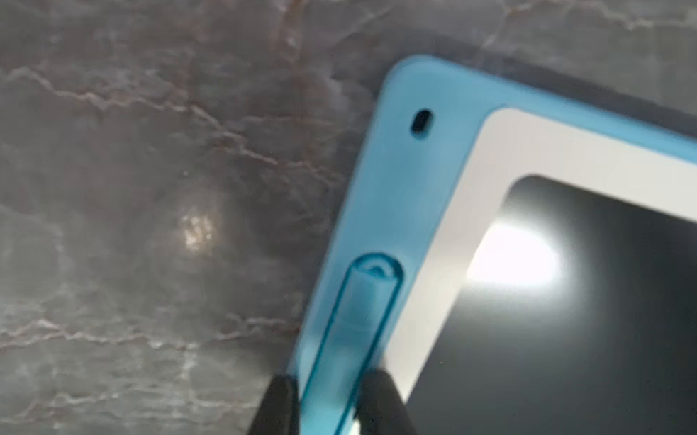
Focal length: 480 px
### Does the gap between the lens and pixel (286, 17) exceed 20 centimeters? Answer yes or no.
No.

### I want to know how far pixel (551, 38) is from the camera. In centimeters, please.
7.1 centimeters.

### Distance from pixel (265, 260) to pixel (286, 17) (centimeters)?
4.2 centimeters.

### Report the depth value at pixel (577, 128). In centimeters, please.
7.5 centimeters.

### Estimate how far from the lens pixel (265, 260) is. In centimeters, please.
9.0 centimeters.

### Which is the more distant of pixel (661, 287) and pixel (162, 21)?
Pixel (661, 287).

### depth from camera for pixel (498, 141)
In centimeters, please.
7.6 centimeters.

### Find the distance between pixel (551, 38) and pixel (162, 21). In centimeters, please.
5.9 centimeters.

